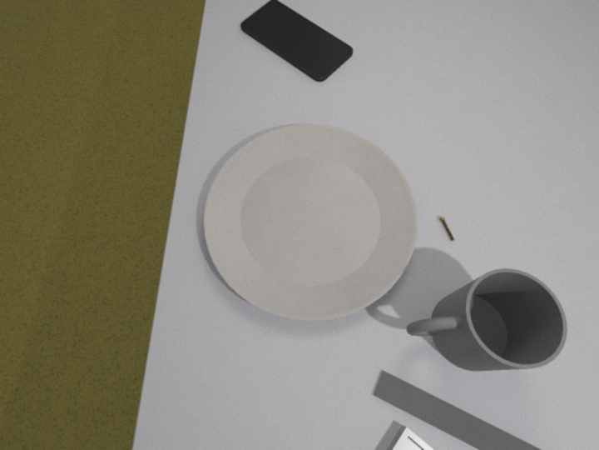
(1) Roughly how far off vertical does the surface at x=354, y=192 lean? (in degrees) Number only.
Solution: 90
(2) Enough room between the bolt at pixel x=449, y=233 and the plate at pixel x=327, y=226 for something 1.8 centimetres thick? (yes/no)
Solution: Yes
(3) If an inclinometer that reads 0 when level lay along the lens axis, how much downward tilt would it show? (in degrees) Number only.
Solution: 68
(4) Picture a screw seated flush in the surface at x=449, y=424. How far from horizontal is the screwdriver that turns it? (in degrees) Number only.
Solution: 90
